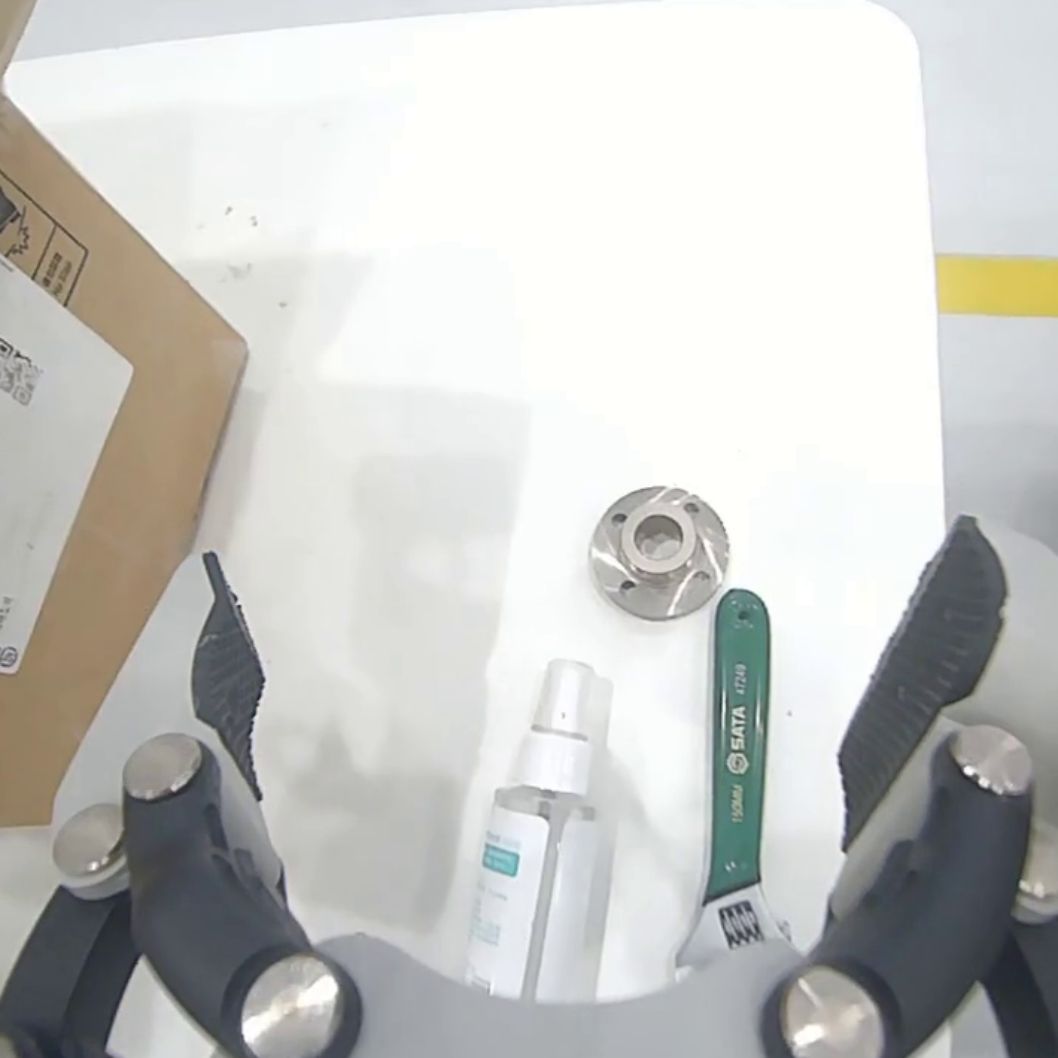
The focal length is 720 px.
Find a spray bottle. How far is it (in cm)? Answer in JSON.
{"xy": [541, 893], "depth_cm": 24.1}
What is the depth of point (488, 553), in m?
0.319
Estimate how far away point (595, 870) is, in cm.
27.1
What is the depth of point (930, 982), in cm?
6.3
